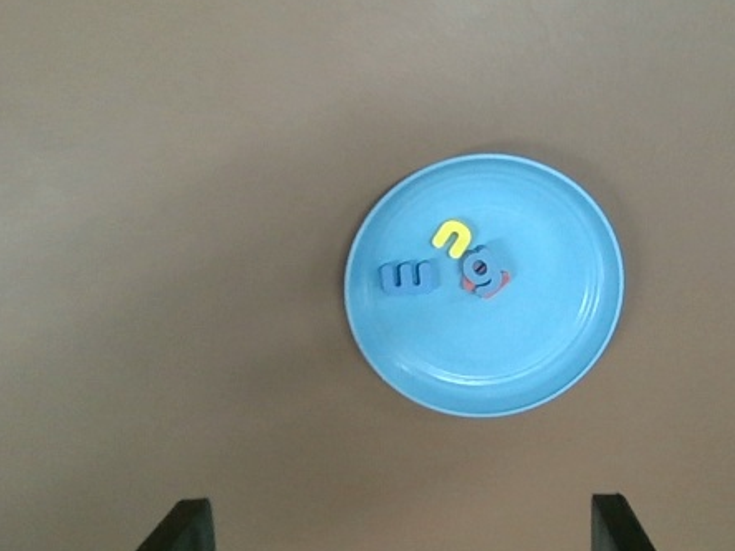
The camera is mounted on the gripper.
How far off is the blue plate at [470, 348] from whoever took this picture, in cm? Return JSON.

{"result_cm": 49.1}

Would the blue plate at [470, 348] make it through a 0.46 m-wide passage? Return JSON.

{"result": true}

